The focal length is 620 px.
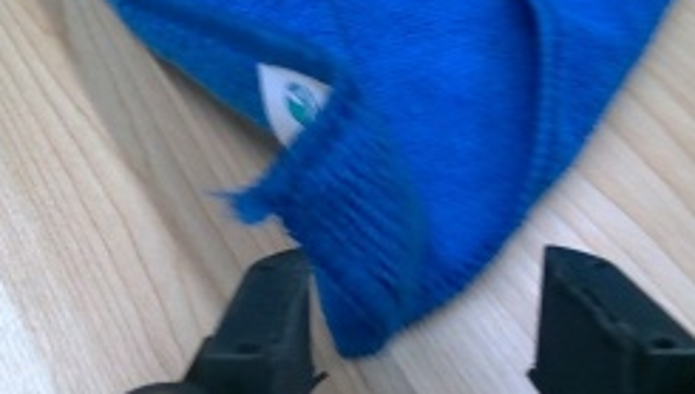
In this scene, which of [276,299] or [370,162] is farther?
[370,162]

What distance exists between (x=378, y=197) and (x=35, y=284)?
78 mm

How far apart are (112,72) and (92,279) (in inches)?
2.37

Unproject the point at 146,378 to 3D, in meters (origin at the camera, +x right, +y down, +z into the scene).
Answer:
(-0.042, 0.038, 0.129)

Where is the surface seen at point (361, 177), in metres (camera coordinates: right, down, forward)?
(0.003, -0.004, 0.134)

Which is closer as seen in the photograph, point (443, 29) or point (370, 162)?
point (370, 162)

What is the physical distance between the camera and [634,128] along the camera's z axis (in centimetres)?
17.3

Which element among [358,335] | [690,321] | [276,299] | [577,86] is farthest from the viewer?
[577,86]

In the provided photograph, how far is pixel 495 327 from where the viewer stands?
0.455ft

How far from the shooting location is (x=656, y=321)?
70 mm

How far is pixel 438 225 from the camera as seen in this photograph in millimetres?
144

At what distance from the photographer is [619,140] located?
17.0 centimetres

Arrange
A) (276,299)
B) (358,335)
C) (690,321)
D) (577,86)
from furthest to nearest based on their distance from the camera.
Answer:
(577,86)
(690,321)
(358,335)
(276,299)

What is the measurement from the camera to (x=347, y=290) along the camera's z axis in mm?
123

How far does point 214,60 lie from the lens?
0.540ft

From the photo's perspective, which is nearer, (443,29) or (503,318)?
(503,318)

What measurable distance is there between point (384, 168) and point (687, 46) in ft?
0.40

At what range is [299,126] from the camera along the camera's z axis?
14.7cm

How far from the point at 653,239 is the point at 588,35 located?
0.07 m

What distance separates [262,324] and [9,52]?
5.28 inches

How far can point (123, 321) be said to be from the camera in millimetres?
135

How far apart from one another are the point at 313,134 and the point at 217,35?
0.05m

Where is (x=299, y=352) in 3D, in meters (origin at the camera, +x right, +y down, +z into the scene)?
(-0.007, 0.022, 0.084)
